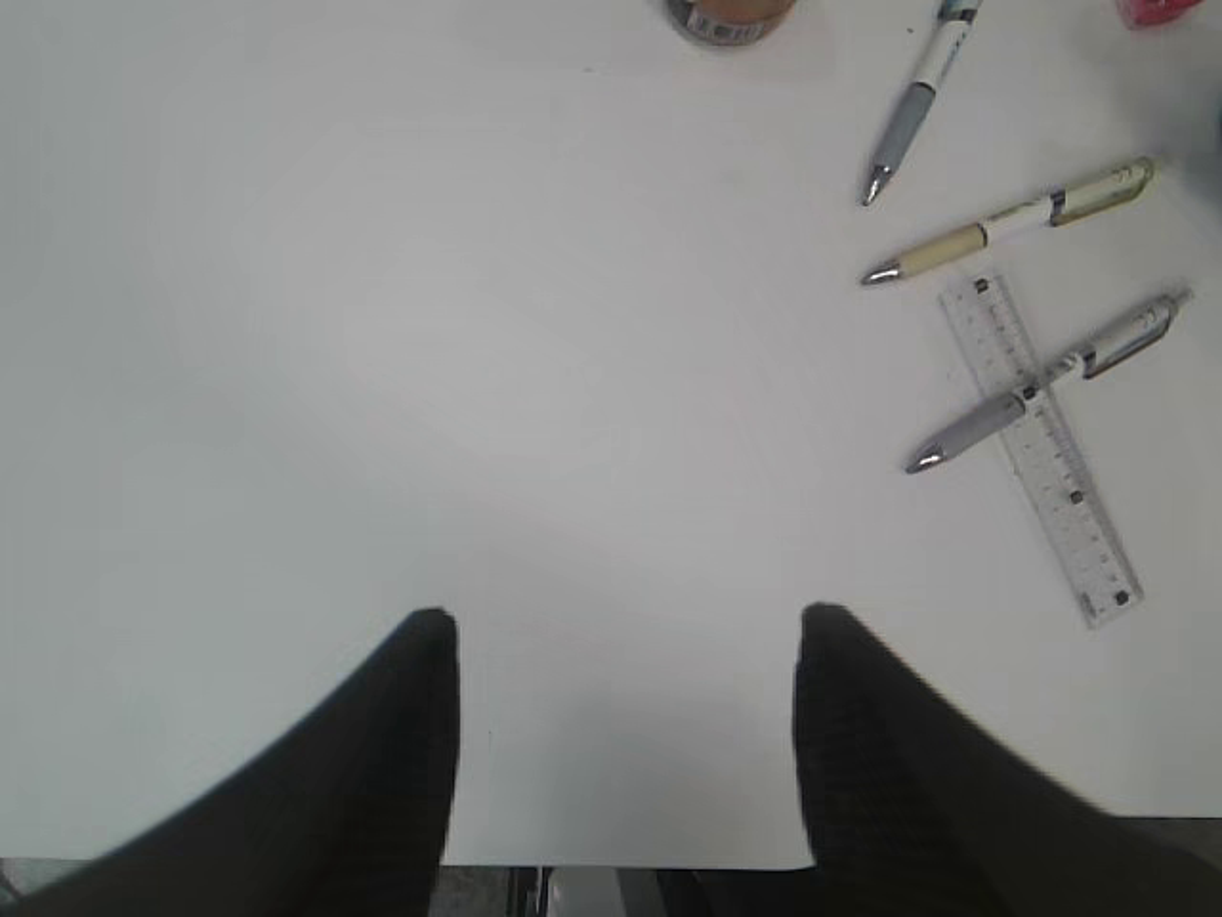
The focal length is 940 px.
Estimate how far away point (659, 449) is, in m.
0.387
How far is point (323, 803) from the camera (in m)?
0.076
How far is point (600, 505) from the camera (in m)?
0.383
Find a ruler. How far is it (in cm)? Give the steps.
Location: (982, 314)
Edges: (967, 279), (1117, 614)
Apparent size = sqrt((1117 - 967)**2 + (614 - 279)**2) = 367 px
Actual size ~ 15.7 cm
Distance from the camera = focal length * actual size / apparent size = 940 * 15.7 / 367 = 40.2 cm
